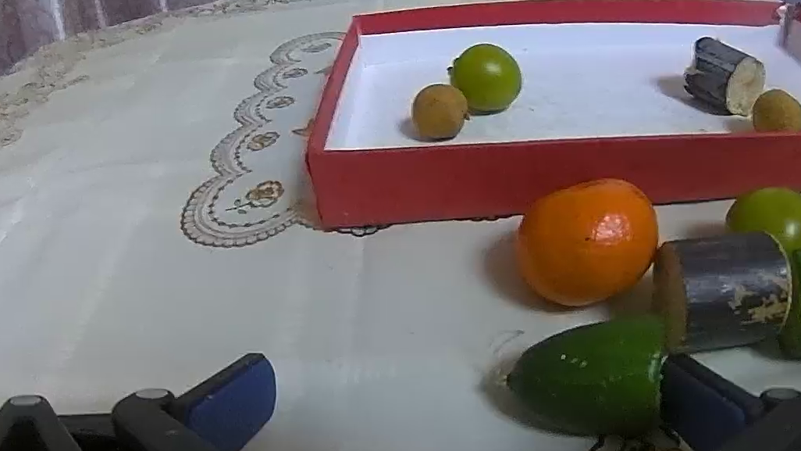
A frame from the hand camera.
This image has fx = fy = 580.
Would a gripper starting at the right edge of the image have more or less risk of hitting the green fruit wedge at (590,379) than one at the left edge?
more

Subtracting the camera distance of the green fruit wedge from that of the green round fruit at (485,73), is the result negative or positive?
positive

Suppose a cable pulls the green fruit wedge and the green round fruit at (485,73) toward the lens at the same speed. Does the green fruit wedge arrive first?
yes

For someone facing the lens head-on, which arm, right or left, could reach the green fruit wedge without crossing their body?
left

